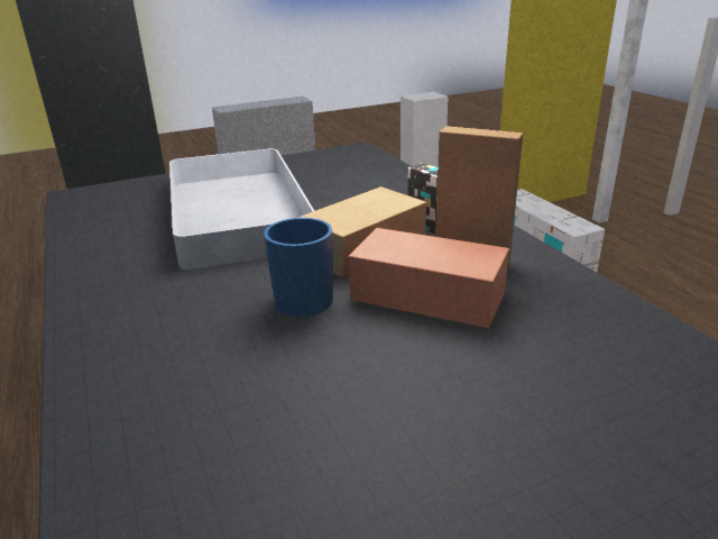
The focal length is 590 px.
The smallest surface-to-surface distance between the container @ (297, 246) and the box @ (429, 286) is 1.7 cm.
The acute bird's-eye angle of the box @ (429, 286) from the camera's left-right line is 24 deg.
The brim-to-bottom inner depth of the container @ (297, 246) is 8.5 cm.
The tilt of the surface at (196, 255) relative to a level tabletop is 90 deg.
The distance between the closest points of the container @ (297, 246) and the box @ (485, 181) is 15.1 cm.
